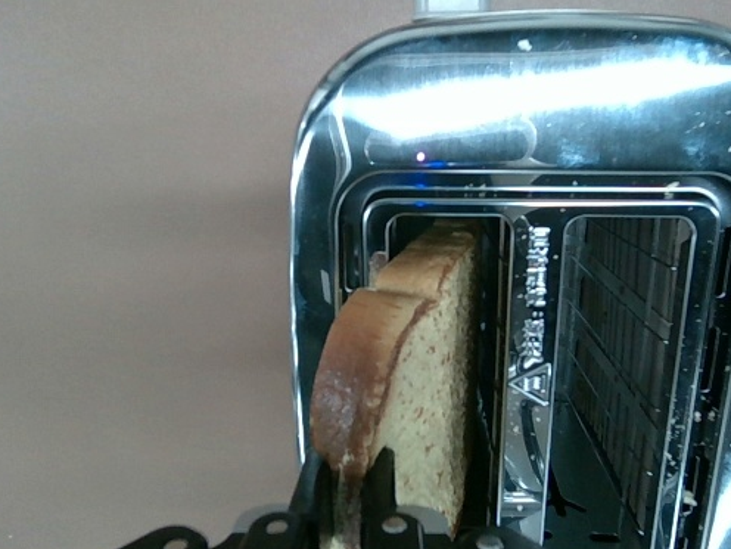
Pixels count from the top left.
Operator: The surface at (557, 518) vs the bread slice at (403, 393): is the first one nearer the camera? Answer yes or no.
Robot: No.
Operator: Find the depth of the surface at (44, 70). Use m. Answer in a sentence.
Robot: From where the picture was taken, the surface at (44, 70) is about 0.35 meters away.
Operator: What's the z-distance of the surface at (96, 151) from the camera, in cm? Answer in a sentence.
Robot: The range from the camera to the surface at (96, 151) is 36 centimeters.
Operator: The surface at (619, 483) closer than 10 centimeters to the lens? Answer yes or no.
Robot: No.
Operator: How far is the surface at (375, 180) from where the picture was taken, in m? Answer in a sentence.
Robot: Seen from the camera, the surface at (375, 180) lies at a depth of 0.16 meters.
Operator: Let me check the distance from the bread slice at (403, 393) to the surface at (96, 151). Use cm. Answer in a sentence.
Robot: The straight-line distance between the bread slice at (403, 393) and the surface at (96, 151) is 29 centimeters.
